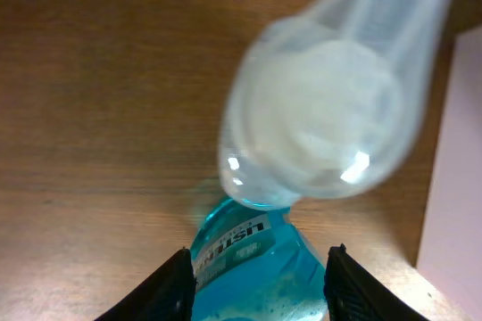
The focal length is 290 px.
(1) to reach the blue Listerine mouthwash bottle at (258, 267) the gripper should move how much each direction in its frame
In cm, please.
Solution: Left by 0.0 centimetres, down by 0.0 centimetres and back by 0.2 centimetres
